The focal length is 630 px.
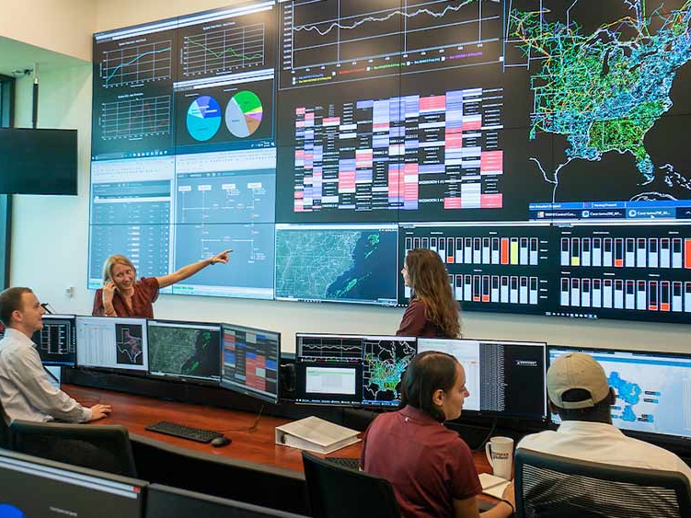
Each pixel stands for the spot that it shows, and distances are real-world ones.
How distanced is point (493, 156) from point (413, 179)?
1.74ft

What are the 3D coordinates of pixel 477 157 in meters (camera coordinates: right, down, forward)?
(0.80, -0.61, 3.87)

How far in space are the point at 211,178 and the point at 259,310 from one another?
112 centimetres

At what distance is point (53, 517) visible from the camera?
1.07m

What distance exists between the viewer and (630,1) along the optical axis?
344cm

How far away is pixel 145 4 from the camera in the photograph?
534 centimetres

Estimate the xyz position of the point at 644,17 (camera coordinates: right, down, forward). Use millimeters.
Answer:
(1577, -1278, 3398)

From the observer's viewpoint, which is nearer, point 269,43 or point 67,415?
point 67,415

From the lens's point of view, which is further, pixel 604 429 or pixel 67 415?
pixel 67 415

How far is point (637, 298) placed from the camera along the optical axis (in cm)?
346

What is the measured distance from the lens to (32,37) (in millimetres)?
5133

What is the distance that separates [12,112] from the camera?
6.10m

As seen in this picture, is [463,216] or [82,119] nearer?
[463,216]

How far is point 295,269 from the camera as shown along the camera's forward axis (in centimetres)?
453

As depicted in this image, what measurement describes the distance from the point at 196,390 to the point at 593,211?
233cm

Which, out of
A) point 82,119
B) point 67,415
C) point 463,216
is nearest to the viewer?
point 67,415

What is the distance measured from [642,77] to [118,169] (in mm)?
4072

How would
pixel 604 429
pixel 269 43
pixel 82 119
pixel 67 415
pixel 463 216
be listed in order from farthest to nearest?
pixel 82 119 > pixel 269 43 > pixel 463 216 > pixel 67 415 > pixel 604 429

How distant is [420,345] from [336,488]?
104 cm

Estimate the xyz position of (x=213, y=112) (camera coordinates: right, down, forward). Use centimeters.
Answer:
(-103, -114, 491)

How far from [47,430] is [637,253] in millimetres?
2972

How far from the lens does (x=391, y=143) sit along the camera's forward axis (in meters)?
4.14

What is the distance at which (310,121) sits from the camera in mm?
4471
